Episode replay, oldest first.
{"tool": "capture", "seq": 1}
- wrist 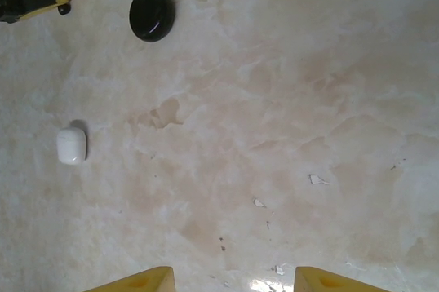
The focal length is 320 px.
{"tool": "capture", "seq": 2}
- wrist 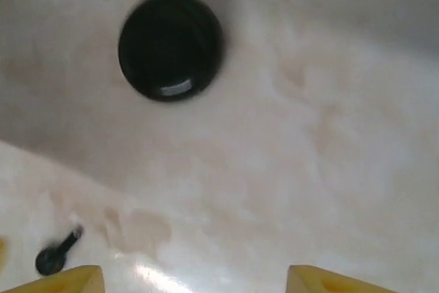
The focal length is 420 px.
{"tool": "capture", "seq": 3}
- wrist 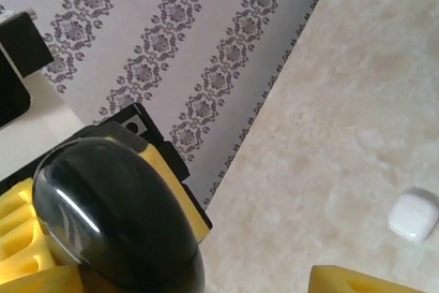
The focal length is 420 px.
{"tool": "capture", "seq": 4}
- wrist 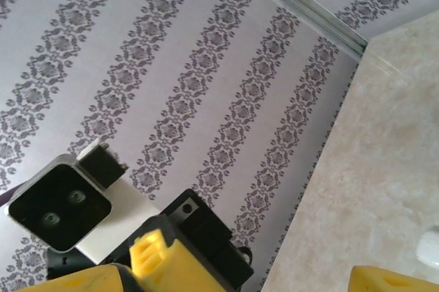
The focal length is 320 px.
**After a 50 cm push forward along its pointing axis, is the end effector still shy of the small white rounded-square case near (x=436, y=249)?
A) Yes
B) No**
B

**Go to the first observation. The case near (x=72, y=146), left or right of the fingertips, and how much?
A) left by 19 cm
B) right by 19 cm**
A

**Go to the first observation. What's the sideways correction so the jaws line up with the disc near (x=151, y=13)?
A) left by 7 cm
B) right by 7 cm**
A

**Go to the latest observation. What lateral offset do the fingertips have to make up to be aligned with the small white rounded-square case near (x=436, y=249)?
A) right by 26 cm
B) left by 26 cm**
A

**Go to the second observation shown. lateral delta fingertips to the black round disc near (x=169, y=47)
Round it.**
Left by 1 cm.

